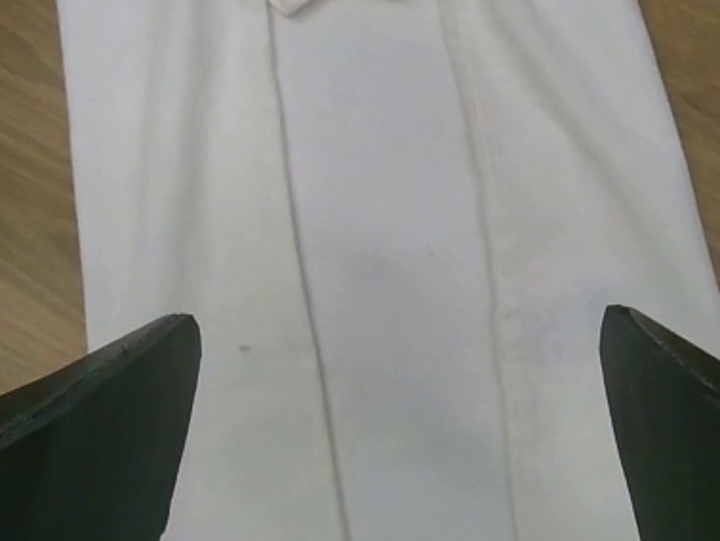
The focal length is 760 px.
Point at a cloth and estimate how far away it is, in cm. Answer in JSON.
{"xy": [376, 140], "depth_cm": 34.4}
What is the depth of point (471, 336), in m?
0.333
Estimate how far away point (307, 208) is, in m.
0.345
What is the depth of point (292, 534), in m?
0.329
